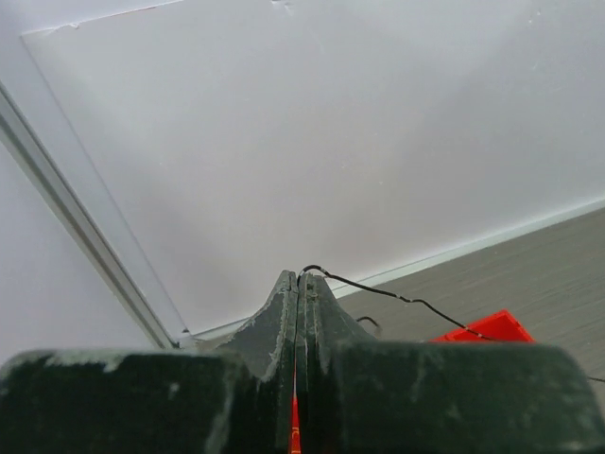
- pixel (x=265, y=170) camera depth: 0.670 meters
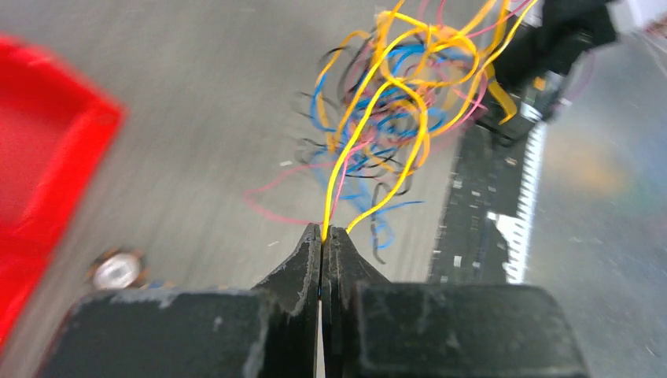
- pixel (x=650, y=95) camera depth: 0.591 meters
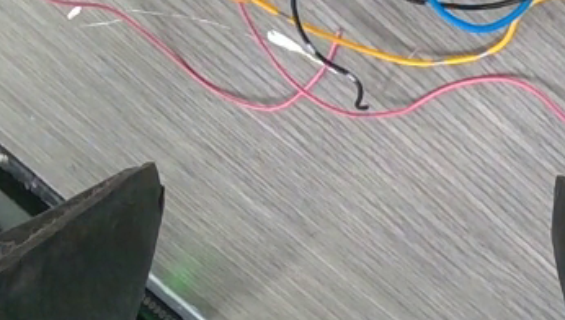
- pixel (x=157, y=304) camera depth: 0.338 meters
